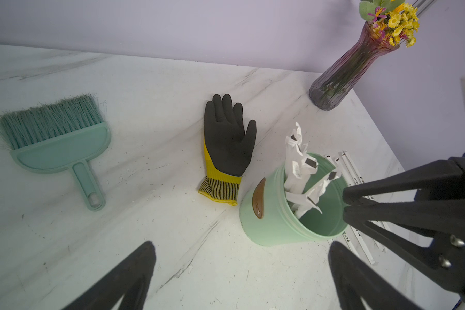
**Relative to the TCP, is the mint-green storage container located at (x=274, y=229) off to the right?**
yes

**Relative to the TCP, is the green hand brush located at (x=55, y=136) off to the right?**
no

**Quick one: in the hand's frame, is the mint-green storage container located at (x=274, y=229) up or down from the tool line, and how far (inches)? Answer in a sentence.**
The TCP, moving up or down in the end effector's frame to center on the mint-green storage container located at (x=274, y=229), needs to go 3.9 in down.

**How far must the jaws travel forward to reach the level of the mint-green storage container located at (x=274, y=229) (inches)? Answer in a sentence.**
Along the gripper's pointing direction, the mint-green storage container located at (x=274, y=229) lies ahead of the fingertips by 3.9 in.

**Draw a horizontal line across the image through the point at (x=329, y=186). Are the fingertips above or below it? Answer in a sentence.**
The fingertips appear below the point at (x=329, y=186) in the image.

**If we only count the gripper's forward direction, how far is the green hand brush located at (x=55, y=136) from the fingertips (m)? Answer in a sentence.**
In the pointing direction, the distance still to close between the jaws and the green hand brush located at (x=55, y=136) is 0.197 m.

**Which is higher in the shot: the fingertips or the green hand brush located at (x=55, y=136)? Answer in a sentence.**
The green hand brush located at (x=55, y=136) is higher in the shot.

